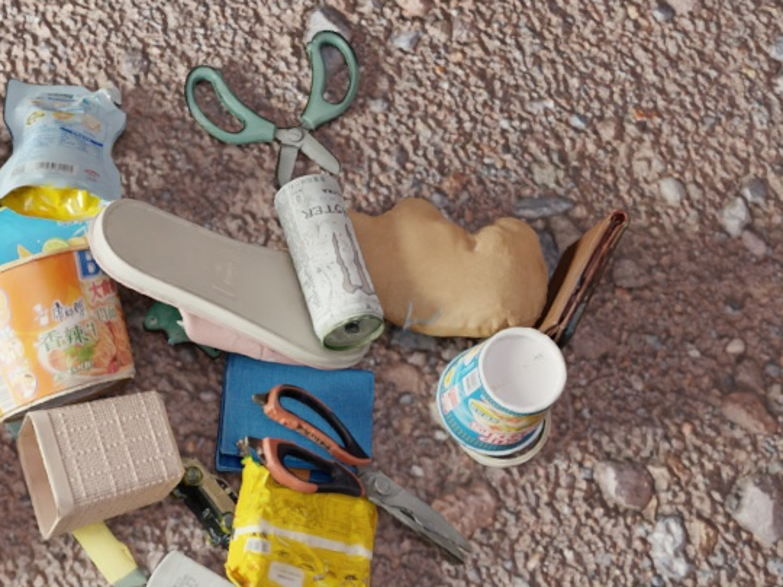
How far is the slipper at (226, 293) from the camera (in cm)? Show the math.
Edges: (88, 233), (364, 352)
True span across the view: about 25.2 cm
Span in the image = sqrt((364 - 88)^2 + (352 - 233)^2) = 301 px
Focal length: about 1330 px
Depth = focal length * true span / span in the image = 1330 * 25.2 / 301 = 111.3 cm
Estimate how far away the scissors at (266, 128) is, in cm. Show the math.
Edges: (184, 88), (359, 88)
True span across the view: about 16.2 cm
Span in the image = 359 - 184 = 175 px
Depth = focal length * true span / span in the image = 1330 * 16.2 / 175 = 123.1 cm
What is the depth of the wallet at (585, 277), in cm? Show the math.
Edges: (619, 210), (552, 339)
True span across the view: about 12.6 cm
Span in the image = sqrt((619 - 552)^2 + (339 - 210)^2) = 145 px
Depth = focal length * true span / span in the image = 1330 * 12.6 / 145 = 115.6 cm
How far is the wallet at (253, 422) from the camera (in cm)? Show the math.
Edges: (219, 413), (372, 413)
True span across the view: about 13.0 cm
Span in the image = 372 - 219 = 153 px
Depth = focal length * true span / span in the image = 1330 * 13.0 / 153 = 113.0 cm
